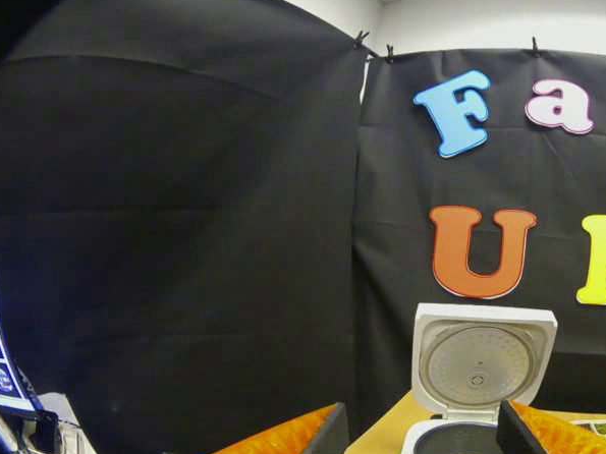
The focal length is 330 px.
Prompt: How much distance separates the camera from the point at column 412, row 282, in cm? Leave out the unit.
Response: 84.8

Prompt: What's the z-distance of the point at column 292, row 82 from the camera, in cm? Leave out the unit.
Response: 83.1

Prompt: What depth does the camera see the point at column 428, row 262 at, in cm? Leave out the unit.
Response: 85.1

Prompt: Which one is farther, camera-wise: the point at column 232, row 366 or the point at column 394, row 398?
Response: point at column 394, row 398

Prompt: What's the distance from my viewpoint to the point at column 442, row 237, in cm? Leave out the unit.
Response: 84.0

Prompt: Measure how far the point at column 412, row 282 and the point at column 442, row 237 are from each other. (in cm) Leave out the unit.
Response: 16.7

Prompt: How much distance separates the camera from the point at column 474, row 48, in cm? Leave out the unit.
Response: 87.1

